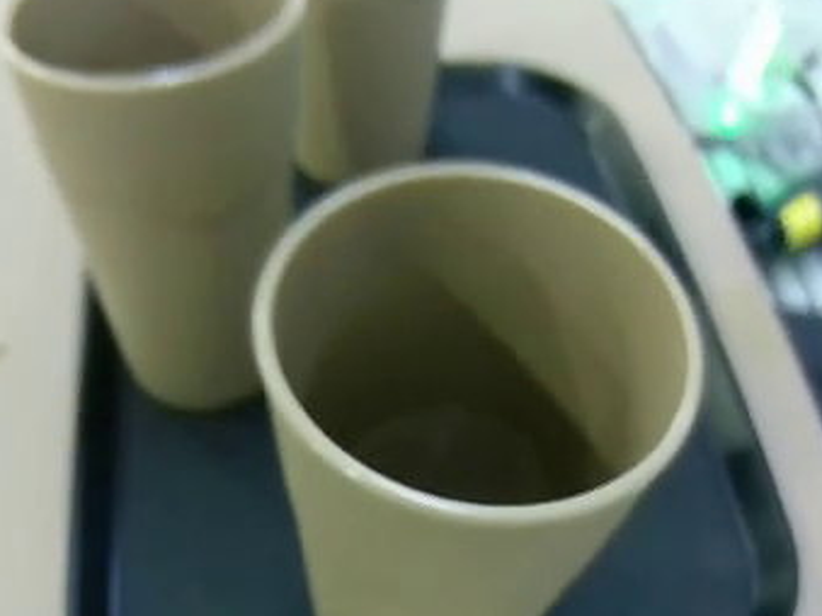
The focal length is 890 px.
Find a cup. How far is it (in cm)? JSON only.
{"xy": [151, 47], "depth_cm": 27.8}
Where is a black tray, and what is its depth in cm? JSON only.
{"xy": [190, 612], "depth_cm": 30.1}
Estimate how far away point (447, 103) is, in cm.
44.2
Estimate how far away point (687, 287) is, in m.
0.359
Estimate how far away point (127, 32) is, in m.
0.271
